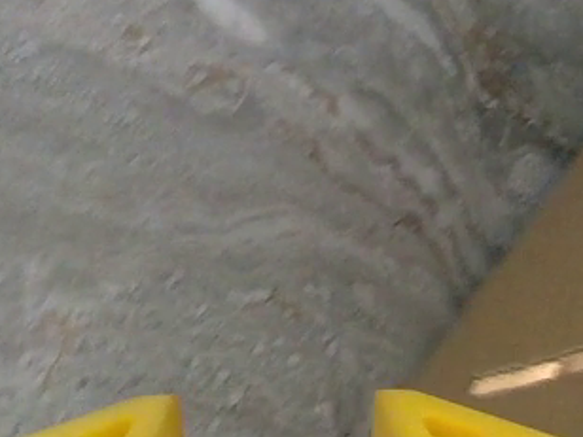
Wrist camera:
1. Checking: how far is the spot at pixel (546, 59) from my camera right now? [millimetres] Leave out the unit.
321
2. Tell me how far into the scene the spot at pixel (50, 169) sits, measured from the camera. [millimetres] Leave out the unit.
196
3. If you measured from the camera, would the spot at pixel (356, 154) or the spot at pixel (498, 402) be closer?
spot at pixel (498, 402)
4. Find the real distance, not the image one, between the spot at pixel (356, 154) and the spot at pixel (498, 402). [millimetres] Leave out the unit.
94
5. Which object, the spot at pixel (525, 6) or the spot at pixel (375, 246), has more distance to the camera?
spot at pixel (525, 6)
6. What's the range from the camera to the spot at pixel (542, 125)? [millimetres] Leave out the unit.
314
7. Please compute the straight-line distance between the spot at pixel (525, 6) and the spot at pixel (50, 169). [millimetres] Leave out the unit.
220
